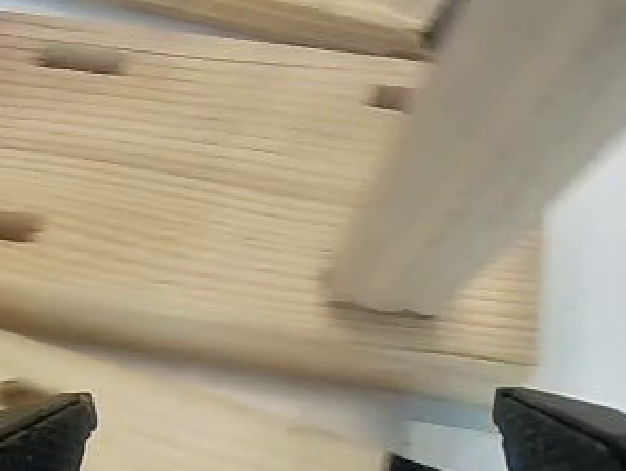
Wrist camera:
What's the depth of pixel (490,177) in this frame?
Roughly 14.4 centimetres
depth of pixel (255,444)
Roughly 16.9 centimetres
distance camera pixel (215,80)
Roughly 26.6 centimetres
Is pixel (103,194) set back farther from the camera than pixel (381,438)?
Yes
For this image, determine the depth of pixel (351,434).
Roughly 18.9 centimetres
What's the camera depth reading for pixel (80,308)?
Roughly 19.8 centimetres
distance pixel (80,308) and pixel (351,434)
Roughly 9.5 centimetres
